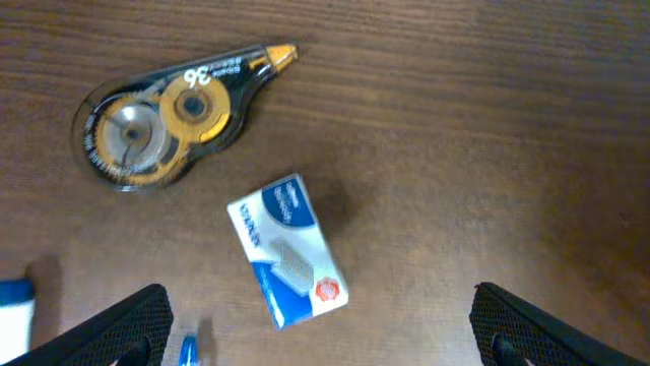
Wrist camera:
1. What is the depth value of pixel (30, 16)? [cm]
Its depth is about 15.3 centimeters.
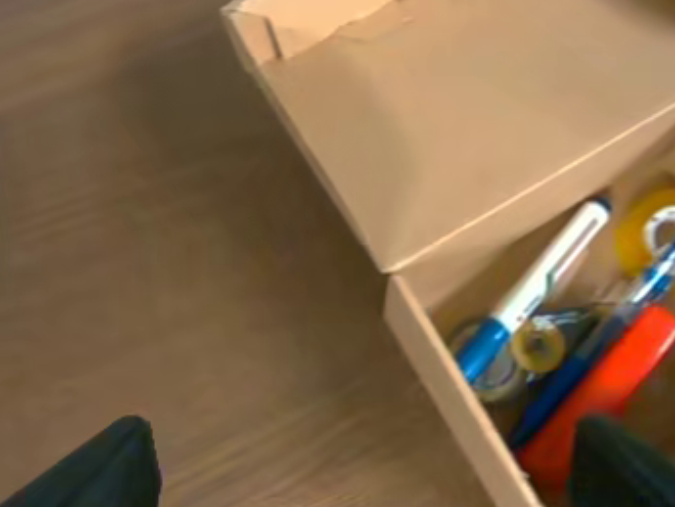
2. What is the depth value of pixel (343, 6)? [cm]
Its depth is about 30.7 centimeters.
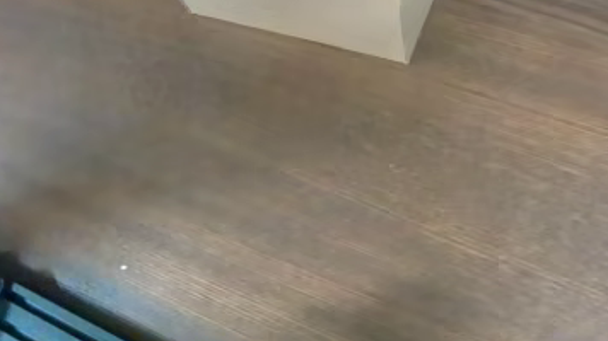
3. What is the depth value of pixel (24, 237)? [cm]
Its depth is about 44.3 centimeters.
